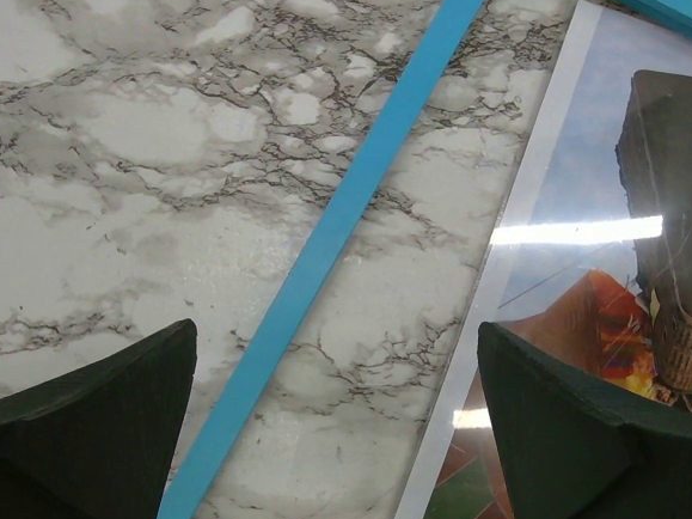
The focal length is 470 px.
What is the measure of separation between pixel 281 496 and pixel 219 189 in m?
0.192

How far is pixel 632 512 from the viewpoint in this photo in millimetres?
65

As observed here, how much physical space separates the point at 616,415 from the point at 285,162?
25.2 centimetres

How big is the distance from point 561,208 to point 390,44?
0.486 feet

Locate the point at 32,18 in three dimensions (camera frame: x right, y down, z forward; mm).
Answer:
(-204, -157, 312)

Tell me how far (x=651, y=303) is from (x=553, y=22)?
18.5cm

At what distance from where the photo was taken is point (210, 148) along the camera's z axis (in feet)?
0.980

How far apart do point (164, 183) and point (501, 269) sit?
0.708 feet

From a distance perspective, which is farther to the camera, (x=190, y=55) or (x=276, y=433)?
(x=190, y=55)

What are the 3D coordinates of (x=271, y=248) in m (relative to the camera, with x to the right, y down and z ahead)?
(-0.046, -0.007, 0.292)

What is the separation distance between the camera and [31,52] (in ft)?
1.019

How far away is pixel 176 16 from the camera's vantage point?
12.12 inches

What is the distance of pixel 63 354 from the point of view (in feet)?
0.957

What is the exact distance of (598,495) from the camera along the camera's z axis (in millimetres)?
73

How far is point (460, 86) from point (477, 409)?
19.9 cm

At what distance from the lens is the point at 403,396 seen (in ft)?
0.919

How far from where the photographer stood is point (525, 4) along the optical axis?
0.297 m

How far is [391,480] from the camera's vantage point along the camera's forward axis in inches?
10.88

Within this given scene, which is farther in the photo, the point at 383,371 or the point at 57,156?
the point at 57,156

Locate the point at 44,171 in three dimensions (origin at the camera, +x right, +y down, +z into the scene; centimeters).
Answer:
(-19.2, -5.6, 30.3)

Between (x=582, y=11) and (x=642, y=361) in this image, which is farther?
(x=582, y=11)
